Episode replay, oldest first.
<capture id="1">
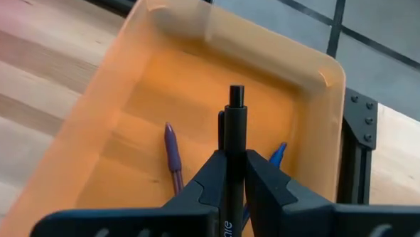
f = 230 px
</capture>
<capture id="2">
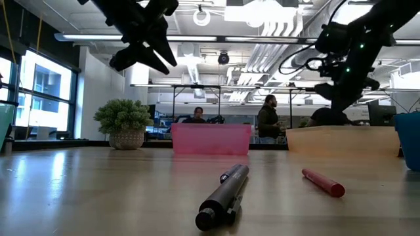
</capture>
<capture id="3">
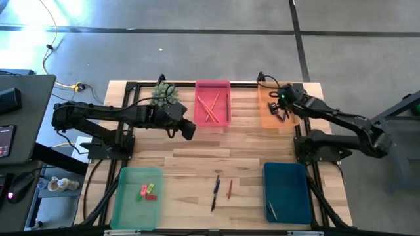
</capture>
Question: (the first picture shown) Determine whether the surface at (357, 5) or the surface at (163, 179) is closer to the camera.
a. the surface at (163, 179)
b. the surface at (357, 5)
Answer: a. the surface at (163, 179)

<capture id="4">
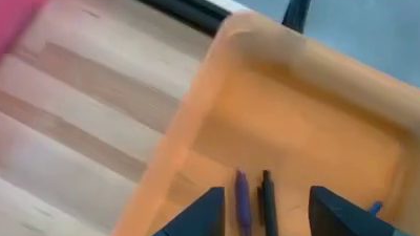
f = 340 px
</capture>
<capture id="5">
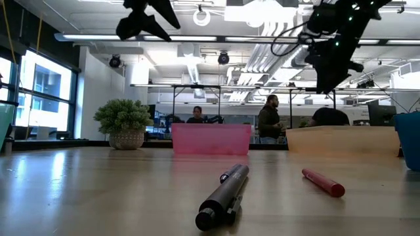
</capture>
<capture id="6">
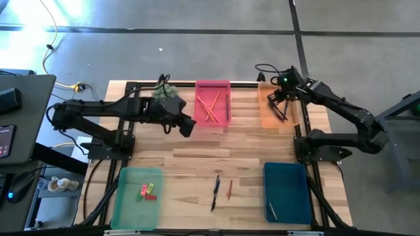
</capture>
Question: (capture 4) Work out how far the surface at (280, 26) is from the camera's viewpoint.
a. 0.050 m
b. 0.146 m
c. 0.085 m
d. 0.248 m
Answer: d. 0.248 m

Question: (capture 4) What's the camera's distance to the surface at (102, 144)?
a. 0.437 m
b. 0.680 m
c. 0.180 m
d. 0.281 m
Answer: d. 0.281 m

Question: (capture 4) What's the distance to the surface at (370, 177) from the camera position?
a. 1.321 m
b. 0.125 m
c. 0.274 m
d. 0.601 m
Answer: c. 0.274 m

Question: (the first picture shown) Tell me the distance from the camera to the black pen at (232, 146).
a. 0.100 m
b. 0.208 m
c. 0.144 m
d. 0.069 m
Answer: a. 0.100 m

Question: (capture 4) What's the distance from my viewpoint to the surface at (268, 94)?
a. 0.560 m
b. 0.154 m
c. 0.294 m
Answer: c. 0.294 m

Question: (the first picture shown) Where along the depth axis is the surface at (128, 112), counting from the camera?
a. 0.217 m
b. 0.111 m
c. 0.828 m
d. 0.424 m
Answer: a. 0.217 m

